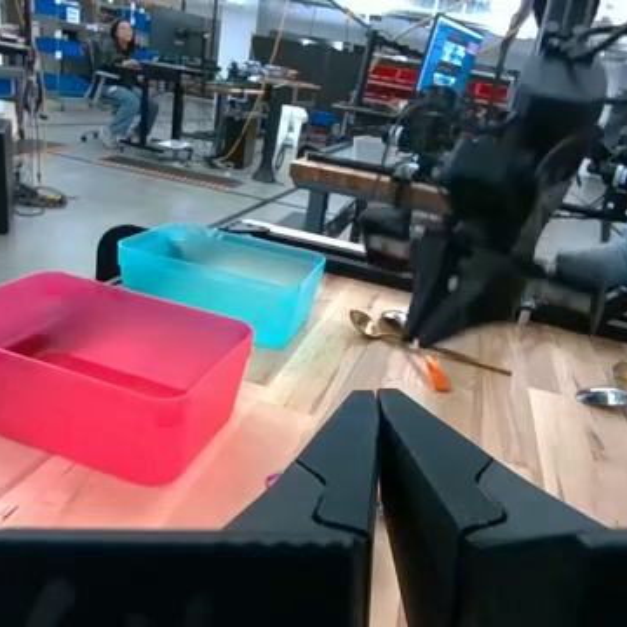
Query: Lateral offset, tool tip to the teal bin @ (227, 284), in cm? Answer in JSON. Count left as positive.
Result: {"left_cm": 10.6}
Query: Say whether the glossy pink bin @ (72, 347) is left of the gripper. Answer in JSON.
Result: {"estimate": true}
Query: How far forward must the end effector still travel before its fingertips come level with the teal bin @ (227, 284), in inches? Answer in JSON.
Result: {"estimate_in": 16.0}
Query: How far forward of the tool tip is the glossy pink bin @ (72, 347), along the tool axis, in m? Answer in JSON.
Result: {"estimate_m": 0.323}
